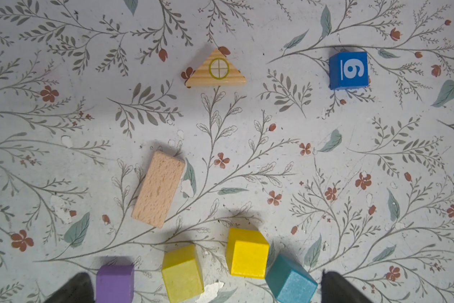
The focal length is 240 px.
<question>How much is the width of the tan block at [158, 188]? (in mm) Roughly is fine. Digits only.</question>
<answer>30</answer>
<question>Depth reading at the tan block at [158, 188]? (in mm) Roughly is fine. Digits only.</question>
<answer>217</answer>
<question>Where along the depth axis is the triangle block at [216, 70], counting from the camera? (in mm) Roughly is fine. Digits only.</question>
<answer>218</answer>
